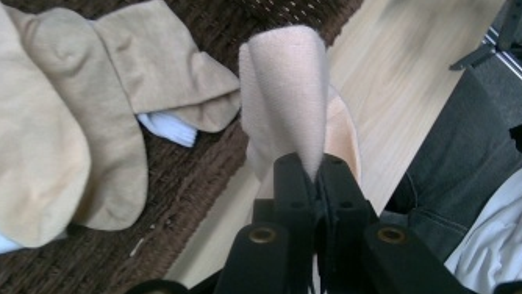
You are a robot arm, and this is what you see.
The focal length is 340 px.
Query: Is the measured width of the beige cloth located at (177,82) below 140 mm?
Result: Yep
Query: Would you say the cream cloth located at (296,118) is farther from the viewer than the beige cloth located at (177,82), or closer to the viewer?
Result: Closer
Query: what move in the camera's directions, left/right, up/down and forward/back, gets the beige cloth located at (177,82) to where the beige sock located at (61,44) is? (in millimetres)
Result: Left 74 mm; up 21 mm; back 24 mm
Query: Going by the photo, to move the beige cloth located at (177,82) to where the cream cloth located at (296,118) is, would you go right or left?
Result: Right
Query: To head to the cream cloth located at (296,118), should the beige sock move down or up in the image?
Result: Down
